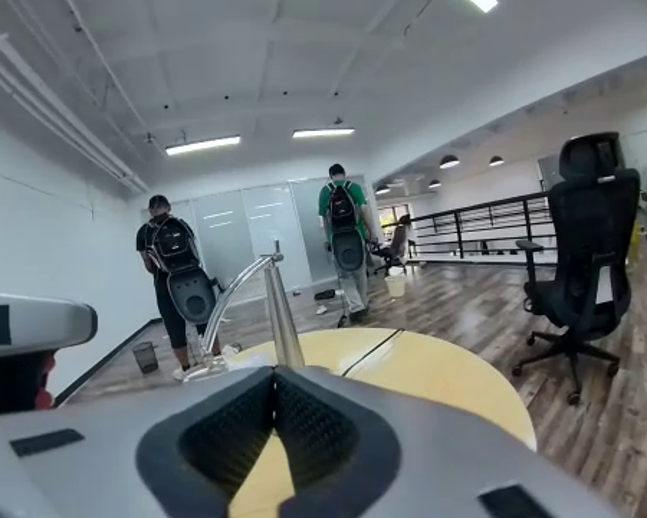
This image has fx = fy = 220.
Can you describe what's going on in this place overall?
This is a bright, white-walled indoor space with a wood-look floor, where two people are seen from behind with gear on their backs. A round yellowish tabletop sits just beyond the gripper, and a black office chair stands off to the right. Ceiling lights and a dark railing are visible further back.
How much distance separates the camera from the spot at pixel (223, 72)?
2.48 metres
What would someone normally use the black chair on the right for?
It is normally used for sitting, usually at a desk.
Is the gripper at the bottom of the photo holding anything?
No, nothing visible.
Give an estimate of the distance between the lamp at (285, 321) and the spot at pixel (223, 72).
3.94 metres
Checking: how far is the spot at pixel (171, 121) from my camera right now?
2.76 metres
Depth of the lamp at (285, 321) from the viewer?
0.30 metres
